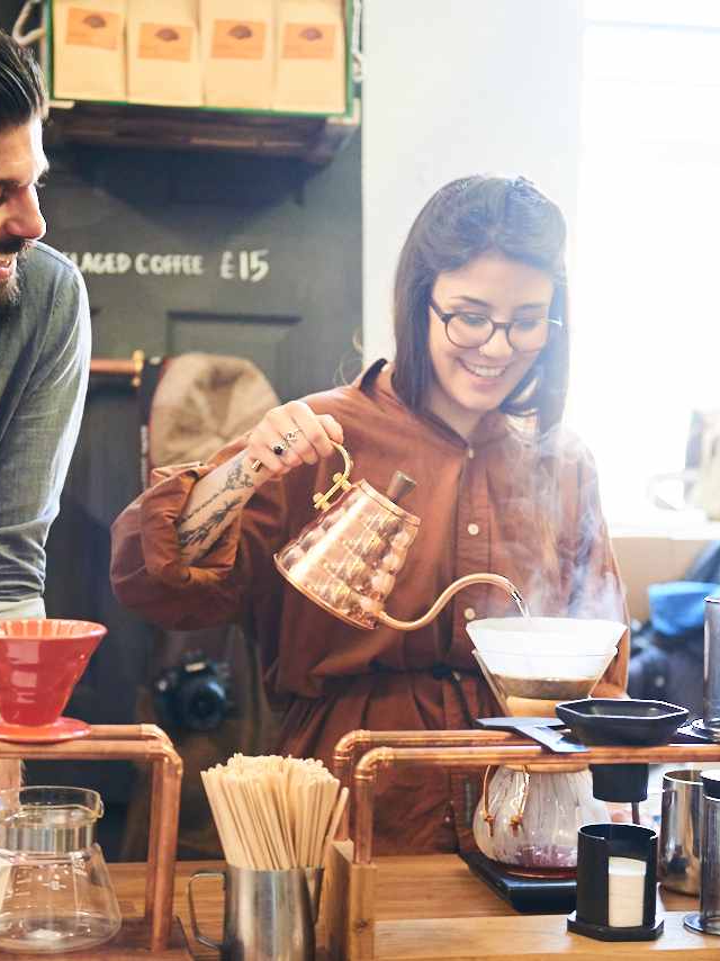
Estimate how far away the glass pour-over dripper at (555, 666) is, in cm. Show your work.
Edge pixels: (466, 633), (626, 633)
True span ≈ 19.0 cm
Apparent span = 626 - 466 = 160 px
Focal length ≈ 1430 px
Depth = focal length · true span / apparent span = 1430 · 19.0 / 160 = 169.8 cm
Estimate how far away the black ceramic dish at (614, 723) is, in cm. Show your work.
Edge pixels: (558, 718), (689, 718)
True span ≈ 13.8 cm
Apparent span = 689 - 558 = 131 px
Depth = focal length · true span / apparent span = 1430 · 13.8 / 131 = 150.6 cm
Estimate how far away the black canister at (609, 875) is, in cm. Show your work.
Edge pixels: (616, 823), (616, 942)
True span ≈ 12.5 cm
Apparent span = 942 - 823 = 119 px
Depth = focal length · true span / apparent span = 1430 · 12.5 / 119 = 150.2 cm
